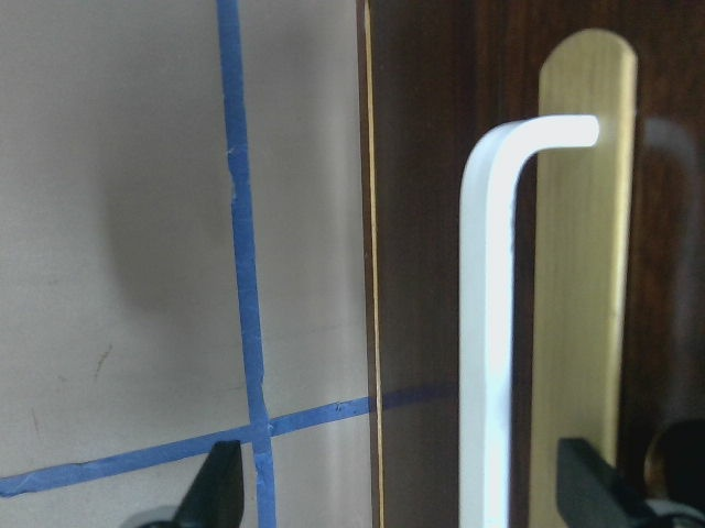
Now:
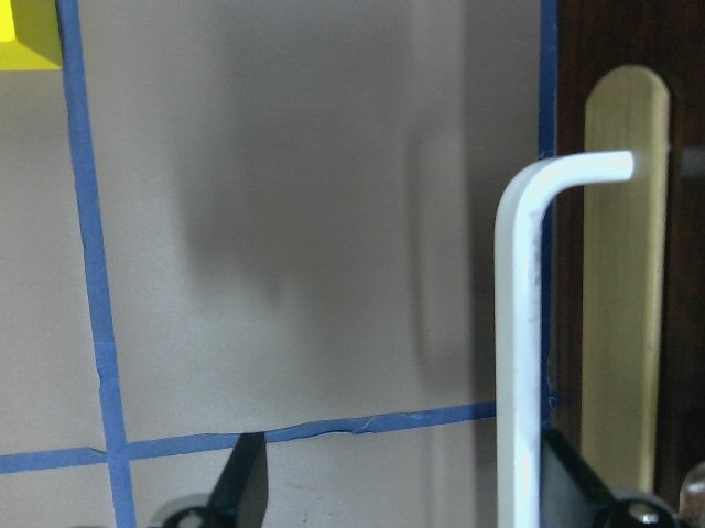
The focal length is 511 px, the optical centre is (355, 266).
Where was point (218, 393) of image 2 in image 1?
out of view
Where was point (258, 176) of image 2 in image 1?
out of view
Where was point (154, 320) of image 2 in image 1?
out of view
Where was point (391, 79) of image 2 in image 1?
[15, 51]
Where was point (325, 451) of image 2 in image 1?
out of view
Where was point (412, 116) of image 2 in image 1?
[51, 98]
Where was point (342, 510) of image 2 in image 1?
out of view
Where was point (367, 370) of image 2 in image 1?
[20, 416]
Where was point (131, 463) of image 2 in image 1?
out of view
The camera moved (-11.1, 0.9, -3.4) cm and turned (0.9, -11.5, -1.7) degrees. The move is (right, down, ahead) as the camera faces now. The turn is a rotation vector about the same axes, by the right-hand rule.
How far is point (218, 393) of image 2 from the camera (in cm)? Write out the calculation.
Same point in image 1: out of view, so can't triangulate
Depth ≈ 27.3 cm
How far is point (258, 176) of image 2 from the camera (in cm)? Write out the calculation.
Same point in image 1: out of view, so can't triangulate
Depth ≈ 26.0 cm
